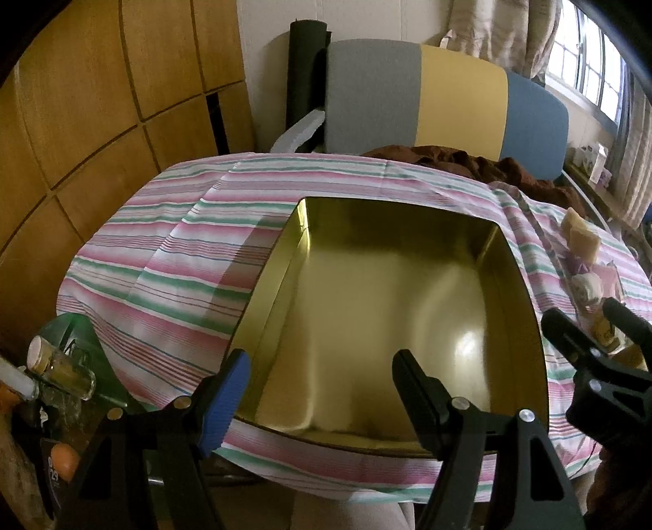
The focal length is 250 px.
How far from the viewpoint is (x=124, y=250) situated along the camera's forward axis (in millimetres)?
355

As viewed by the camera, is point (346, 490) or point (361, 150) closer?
point (346, 490)

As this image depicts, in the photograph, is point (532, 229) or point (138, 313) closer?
point (138, 313)

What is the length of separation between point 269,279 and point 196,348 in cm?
11.1

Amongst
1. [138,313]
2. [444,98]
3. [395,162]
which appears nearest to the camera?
[138,313]

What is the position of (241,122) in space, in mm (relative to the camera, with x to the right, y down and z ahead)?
(-421, -855, 1075)

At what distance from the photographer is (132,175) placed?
22.53 inches

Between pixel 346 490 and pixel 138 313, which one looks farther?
pixel 138 313

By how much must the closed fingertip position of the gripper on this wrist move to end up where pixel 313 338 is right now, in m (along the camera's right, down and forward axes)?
(-0.007, 0.019, 0.114)

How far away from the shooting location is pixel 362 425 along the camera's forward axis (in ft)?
0.622

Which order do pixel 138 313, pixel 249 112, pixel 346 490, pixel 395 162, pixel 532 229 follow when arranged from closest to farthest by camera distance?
pixel 346 490
pixel 138 313
pixel 532 229
pixel 395 162
pixel 249 112

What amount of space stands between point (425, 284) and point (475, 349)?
0.097 metres

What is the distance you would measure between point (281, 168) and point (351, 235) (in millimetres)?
259

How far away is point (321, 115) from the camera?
84.0cm

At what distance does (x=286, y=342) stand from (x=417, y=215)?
0.225 m

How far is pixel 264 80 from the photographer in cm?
99.7

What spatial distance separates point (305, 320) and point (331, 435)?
11.9 centimetres

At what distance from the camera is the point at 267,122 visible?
47.12 inches

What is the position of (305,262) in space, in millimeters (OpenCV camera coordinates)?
(-18, -27, 308)

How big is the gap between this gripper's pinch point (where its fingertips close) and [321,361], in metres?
0.106

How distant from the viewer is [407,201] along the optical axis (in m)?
0.381

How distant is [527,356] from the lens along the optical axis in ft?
0.574

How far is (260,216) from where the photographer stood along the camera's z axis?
14.79 inches

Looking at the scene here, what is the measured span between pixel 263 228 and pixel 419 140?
2.731 feet

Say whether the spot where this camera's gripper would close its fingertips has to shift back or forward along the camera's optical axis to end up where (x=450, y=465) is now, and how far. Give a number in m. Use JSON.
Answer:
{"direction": "back", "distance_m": 0.084}

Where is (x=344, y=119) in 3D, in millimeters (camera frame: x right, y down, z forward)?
(96, -671, 856)

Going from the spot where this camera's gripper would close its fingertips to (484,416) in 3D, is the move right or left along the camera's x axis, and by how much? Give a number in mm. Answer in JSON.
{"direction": "right", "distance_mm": 55}
